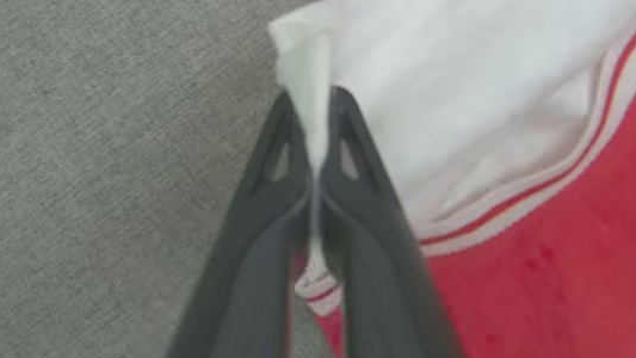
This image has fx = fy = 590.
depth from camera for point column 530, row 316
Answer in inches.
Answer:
6.5 in.
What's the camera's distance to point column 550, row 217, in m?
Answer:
0.159 m.
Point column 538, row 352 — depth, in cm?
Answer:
16.6 cm.
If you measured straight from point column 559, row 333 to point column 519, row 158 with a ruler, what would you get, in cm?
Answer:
4.7 cm.
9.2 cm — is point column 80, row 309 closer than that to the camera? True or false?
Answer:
False.
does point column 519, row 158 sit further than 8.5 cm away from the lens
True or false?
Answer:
True.
